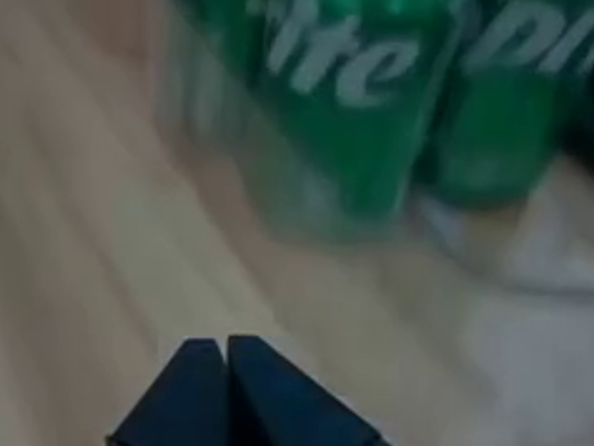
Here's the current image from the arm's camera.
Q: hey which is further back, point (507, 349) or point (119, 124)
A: Point (119, 124).
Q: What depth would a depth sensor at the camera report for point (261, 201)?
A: About 35.1 cm.
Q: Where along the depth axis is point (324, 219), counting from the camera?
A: About 34.2 cm.
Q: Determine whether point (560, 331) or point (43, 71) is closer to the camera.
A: Point (560, 331).
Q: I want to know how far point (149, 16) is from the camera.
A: About 44.0 cm.
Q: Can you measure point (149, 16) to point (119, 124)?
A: About 9.4 cm.
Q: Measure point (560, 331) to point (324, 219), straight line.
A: About 9.6 cm.
